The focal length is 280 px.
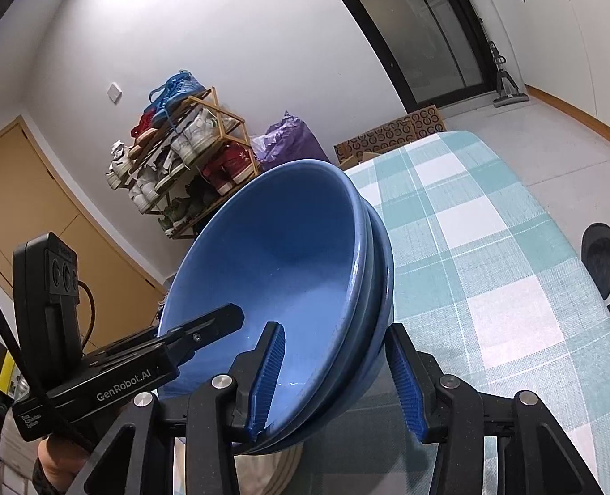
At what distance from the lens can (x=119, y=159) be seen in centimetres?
106.2

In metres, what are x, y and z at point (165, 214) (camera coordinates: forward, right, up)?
(1.300, -0.732, 0.178)

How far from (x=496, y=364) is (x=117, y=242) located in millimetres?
2366

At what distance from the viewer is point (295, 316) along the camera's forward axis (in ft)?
0.631

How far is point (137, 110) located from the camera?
116.6 centimetres

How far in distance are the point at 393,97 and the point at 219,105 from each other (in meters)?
0.780

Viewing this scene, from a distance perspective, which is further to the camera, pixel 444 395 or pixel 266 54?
pixel 266 54

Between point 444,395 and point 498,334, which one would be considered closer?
point 444,395

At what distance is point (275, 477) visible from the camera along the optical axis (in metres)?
0.165

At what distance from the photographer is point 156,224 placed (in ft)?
5.725

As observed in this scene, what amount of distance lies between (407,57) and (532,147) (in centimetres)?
95.6

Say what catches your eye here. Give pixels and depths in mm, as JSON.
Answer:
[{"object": "teal-and-white checked table", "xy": [500, 293], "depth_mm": 210}]

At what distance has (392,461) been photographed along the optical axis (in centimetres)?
16.3

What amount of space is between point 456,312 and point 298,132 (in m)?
0.903

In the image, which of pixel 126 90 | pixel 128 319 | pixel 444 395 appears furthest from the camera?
pixel 128 319

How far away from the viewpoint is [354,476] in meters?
0.169

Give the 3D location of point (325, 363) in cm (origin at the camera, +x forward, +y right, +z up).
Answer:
(8.3, 0.6, -3.7)

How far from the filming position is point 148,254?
1990 mm
